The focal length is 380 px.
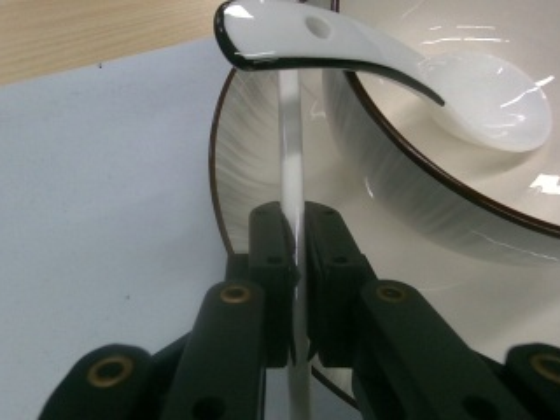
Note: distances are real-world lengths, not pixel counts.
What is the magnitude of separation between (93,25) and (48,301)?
0.162m

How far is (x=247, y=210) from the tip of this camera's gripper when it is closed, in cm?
2.4

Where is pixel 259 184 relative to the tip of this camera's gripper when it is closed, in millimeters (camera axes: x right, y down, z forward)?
(-11, -16, 29)

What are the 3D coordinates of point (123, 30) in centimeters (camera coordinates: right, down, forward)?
(-9.0, -10.3, 21.0)

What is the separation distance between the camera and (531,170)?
15.2 cm

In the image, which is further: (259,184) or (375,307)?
(259,184)

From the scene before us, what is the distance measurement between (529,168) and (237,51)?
0.133 metres

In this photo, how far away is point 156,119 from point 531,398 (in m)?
0.155

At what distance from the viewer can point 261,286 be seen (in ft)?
0.243

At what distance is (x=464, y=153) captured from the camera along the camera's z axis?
0.163 m

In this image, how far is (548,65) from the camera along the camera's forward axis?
0.468ft

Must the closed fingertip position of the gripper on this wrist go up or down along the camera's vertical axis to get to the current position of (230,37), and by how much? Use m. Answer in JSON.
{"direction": "up", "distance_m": 0.040}

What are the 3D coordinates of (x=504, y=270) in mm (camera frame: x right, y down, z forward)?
(83, 22, 145)

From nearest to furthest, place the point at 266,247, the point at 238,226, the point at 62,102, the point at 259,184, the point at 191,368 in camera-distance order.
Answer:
the point at 191,368 < the point at 266,247 < the point at 238,226 < the point at 259,184 < the point at 62,102

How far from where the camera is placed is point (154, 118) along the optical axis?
0.164 m

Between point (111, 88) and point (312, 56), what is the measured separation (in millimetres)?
126

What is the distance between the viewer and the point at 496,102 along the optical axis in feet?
0.478

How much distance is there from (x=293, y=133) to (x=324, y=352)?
5.8cm

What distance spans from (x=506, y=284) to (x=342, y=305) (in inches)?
3.86

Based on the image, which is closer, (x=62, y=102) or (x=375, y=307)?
(x=375, y=307)

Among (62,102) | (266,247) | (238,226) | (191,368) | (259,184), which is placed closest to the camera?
(191,368)

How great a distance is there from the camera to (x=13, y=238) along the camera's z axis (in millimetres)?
139

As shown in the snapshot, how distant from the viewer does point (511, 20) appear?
0.140m

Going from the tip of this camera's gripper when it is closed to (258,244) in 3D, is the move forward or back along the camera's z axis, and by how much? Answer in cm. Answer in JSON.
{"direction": "back", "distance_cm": 3.0}

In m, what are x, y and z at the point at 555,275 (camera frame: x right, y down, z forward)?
(0.101, 0.024, 0.146)

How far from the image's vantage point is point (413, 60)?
0.345 ft
